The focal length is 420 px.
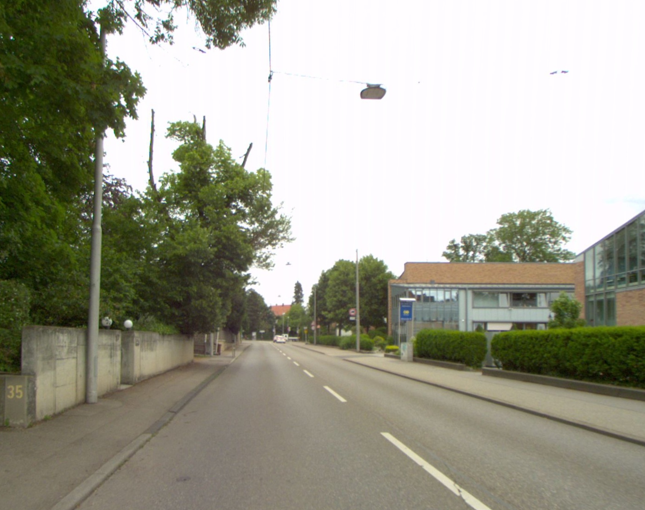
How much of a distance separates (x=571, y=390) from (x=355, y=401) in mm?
6343

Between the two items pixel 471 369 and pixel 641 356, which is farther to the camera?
pixel 471 369

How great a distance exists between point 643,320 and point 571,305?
4504 millimetres

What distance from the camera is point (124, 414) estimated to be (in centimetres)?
781

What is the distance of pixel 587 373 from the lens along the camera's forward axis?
478 inches

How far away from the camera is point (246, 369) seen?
1986 cm

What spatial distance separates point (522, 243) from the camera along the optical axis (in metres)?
70.3

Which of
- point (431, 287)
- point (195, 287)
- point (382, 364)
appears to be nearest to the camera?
point (195, 287)

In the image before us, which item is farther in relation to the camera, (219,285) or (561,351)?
(219,285)

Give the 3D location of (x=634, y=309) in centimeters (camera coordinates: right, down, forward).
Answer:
(1571, 305, 2399)

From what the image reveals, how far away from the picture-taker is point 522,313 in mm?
43908

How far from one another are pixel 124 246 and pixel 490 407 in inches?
529

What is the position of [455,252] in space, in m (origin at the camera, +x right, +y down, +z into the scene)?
(21.70, 0.24, 76.47)

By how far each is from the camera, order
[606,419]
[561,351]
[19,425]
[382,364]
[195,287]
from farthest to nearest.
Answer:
[382,364] > [195,287] > [561,351] > [606,419] > [19,425]

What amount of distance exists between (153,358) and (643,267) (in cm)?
2430

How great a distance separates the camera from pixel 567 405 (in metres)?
10.0

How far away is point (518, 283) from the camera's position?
44896 mm

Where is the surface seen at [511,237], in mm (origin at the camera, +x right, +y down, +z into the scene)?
(26710, -1785, 67478)

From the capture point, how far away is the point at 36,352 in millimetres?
6158

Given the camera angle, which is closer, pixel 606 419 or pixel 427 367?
pixel 606 419

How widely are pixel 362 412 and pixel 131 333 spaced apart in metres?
9.16

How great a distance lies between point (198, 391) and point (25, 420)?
622 cm

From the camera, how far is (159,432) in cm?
670
